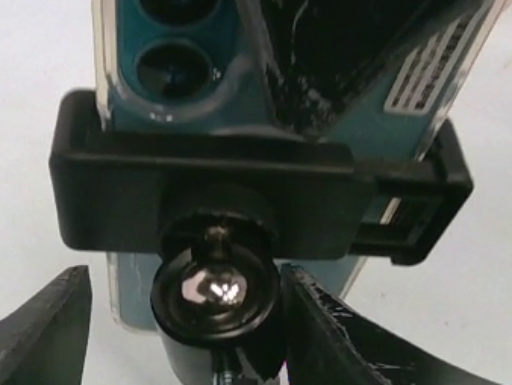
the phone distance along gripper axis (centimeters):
2
